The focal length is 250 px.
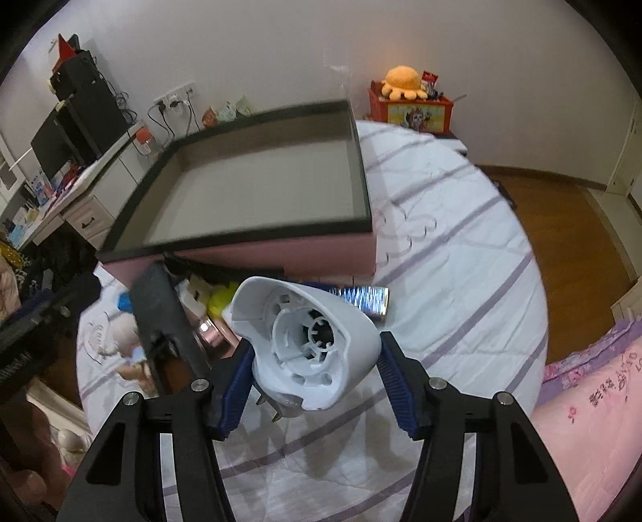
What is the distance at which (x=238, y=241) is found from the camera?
16.4cm

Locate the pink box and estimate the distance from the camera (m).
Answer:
[257, 192], 0.264 m

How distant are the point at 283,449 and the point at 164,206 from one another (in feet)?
1.08

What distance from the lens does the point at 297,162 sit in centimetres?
28.5

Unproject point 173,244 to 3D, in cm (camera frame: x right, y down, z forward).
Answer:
(-11.2, -2.4, 16.9)

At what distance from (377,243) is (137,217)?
288 mm

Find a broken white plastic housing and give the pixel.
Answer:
(309, 341)

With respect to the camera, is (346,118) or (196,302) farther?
(346,118)

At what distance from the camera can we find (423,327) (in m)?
0.16

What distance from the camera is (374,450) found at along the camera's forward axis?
0.12m

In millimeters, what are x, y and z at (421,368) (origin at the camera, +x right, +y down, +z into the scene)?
(40, 35, 83)

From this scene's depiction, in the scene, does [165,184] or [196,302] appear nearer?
[196,302]

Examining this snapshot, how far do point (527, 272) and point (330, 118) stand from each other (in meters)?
0.29

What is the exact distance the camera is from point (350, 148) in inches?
11.12

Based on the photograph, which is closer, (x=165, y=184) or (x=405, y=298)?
(x=405, y=298)

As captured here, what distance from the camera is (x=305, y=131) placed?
30.3cm

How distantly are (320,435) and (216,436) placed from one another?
9.3 centimetres

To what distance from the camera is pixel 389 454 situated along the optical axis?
11.6 centimetres

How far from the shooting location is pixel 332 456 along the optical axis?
0.399 feet
